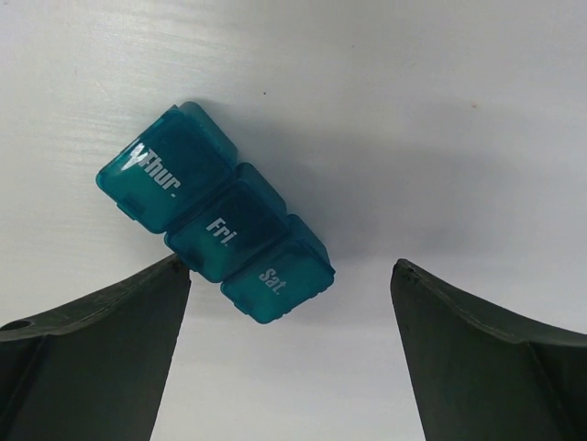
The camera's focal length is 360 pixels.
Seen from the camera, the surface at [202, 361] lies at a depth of 7.6 inches.
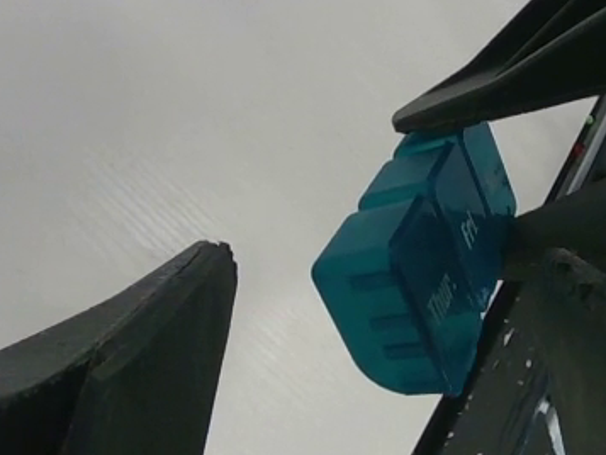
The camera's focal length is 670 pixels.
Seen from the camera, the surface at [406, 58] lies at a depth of 19.9 inches.
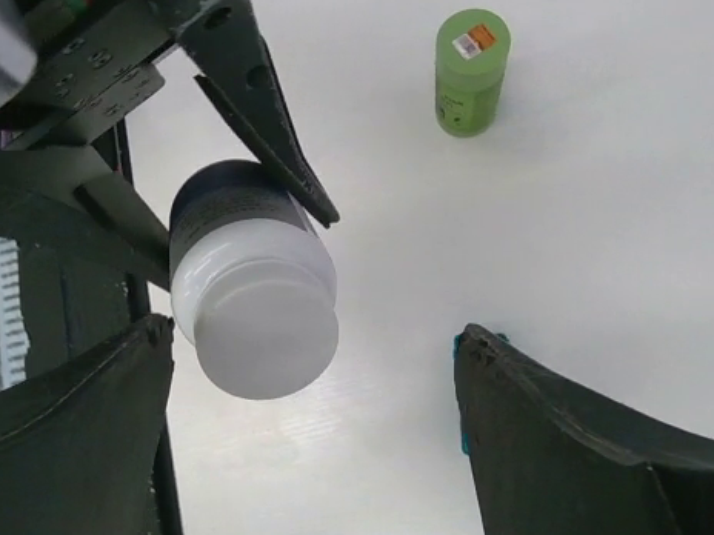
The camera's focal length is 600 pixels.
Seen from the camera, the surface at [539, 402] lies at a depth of 3.7 inches.
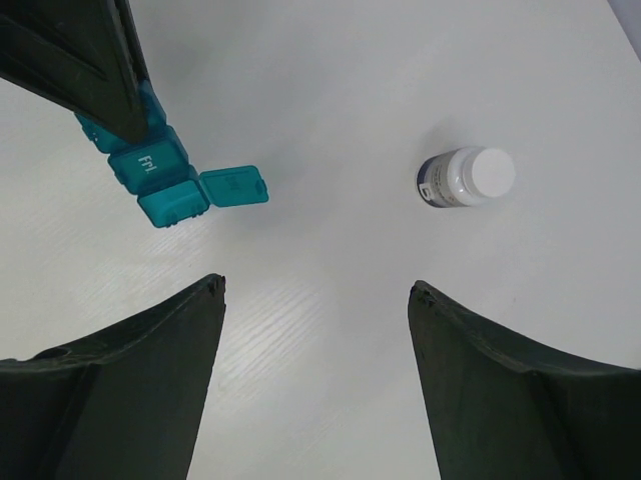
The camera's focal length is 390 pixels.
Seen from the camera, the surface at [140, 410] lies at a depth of 3.3 inches.
